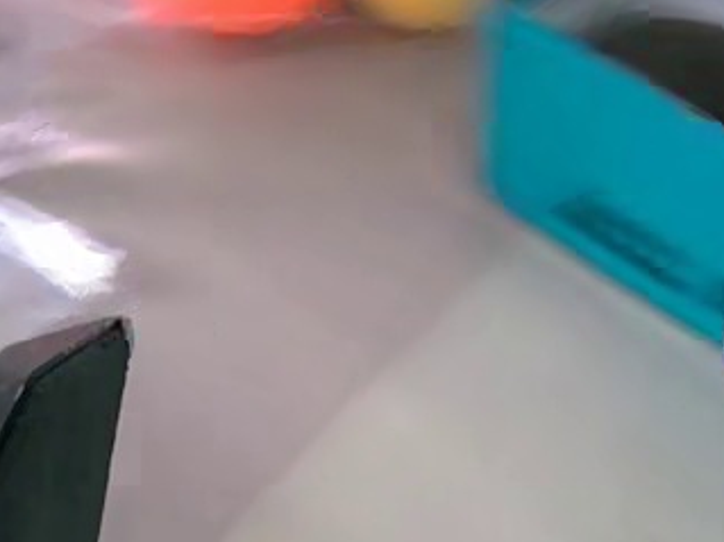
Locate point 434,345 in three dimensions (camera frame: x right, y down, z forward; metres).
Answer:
(0.024, 0.025, 0.300)

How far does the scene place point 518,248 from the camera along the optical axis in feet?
1.047

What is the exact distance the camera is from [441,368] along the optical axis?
0.294 meters

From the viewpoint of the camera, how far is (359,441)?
282 mm

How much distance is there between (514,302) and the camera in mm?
306

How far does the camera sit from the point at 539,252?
12.49 inches

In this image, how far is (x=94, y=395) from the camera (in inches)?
3.58

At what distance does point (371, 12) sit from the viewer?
0.382 metres

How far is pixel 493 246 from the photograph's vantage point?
32.1 centimetres

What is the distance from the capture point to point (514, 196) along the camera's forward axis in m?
0.317
